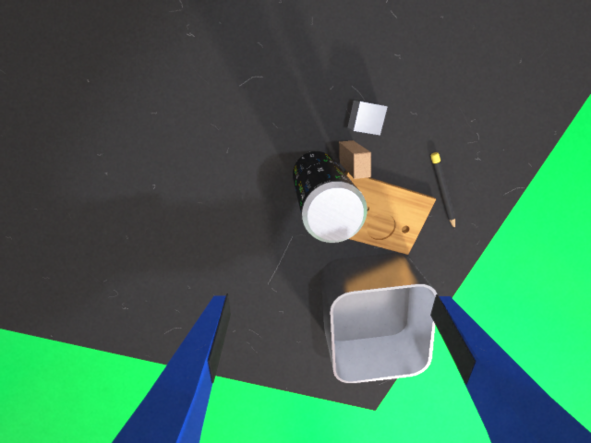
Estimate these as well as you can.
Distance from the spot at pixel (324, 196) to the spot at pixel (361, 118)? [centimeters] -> 12.7
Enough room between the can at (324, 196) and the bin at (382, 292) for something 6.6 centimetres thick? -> yes
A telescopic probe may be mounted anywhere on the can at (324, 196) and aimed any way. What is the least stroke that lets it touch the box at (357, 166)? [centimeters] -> 0.5
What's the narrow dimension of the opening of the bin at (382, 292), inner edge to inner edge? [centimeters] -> 12.0
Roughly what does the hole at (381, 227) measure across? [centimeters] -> 3.7
